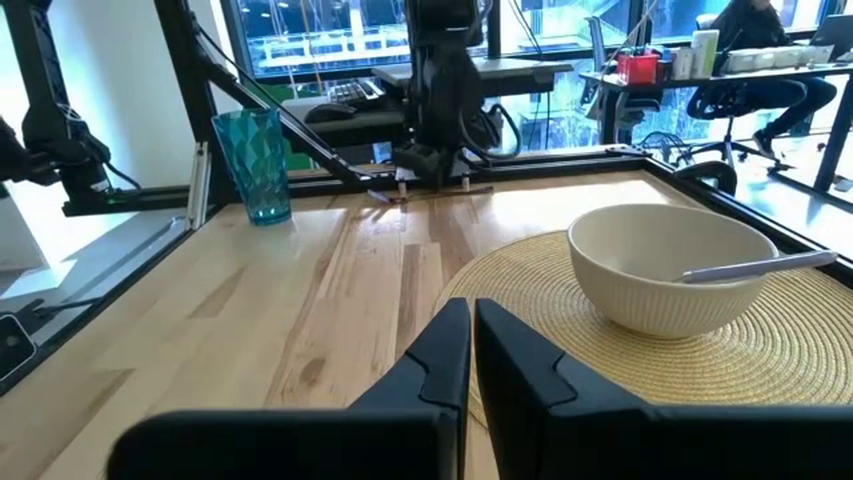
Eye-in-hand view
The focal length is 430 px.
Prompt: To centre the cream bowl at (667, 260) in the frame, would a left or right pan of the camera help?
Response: right

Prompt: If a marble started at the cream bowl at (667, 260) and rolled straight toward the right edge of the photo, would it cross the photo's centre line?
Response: no

